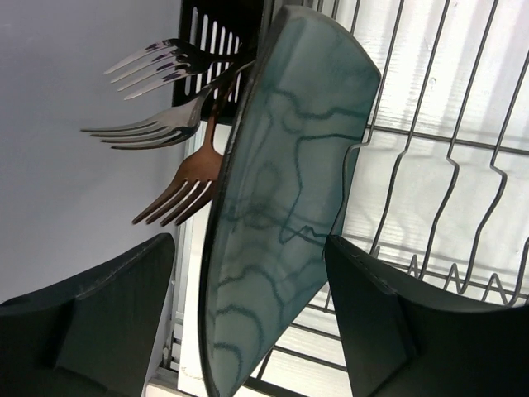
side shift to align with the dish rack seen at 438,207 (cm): 15.6 right
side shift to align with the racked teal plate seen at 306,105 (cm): 2.4 right
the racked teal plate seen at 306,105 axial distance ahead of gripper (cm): 3.4
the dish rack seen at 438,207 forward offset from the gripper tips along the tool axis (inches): 3.6
